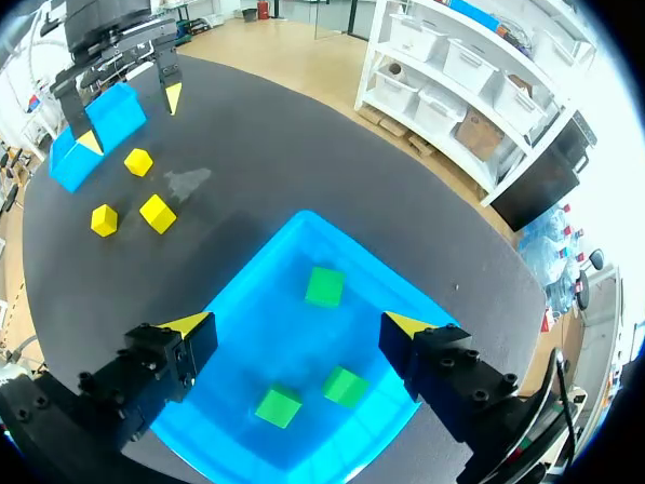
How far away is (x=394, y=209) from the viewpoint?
0.889 ft

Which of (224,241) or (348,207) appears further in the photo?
(348,207)

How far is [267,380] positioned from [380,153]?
31.6 cm

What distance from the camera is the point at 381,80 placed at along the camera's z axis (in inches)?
44.09

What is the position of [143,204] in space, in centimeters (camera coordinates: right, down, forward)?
(-24.5, -5.0, 24.0)

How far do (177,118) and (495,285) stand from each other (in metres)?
0.576

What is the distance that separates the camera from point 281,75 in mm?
1513

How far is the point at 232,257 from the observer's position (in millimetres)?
230

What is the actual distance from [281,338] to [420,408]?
0.590 ft

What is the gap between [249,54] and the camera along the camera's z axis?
1.659 metres

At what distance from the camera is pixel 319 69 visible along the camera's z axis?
1.594 meters

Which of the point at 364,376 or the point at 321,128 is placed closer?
the point at 364,376

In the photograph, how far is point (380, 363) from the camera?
19.9cm

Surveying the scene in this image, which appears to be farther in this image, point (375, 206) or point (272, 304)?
point (375, 206)

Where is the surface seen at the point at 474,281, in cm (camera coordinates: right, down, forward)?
(19.8, 5.2, 24.5)

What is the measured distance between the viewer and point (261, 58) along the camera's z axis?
1.621m

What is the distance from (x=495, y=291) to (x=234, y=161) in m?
0.397
